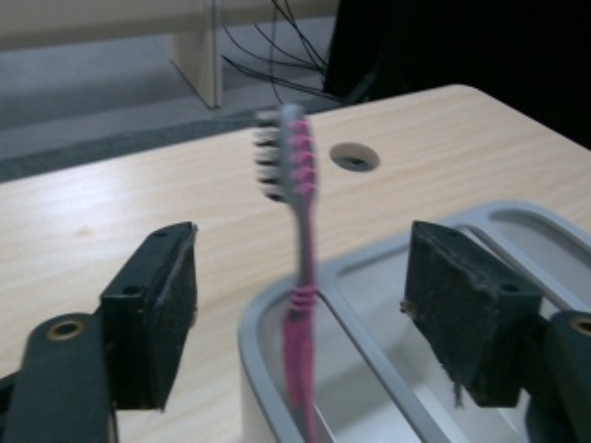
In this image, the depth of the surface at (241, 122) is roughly 166.7 centimeters.
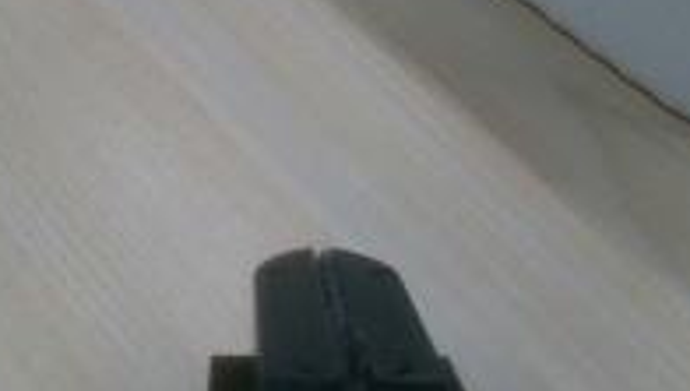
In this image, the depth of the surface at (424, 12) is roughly 20.0 centimeters.
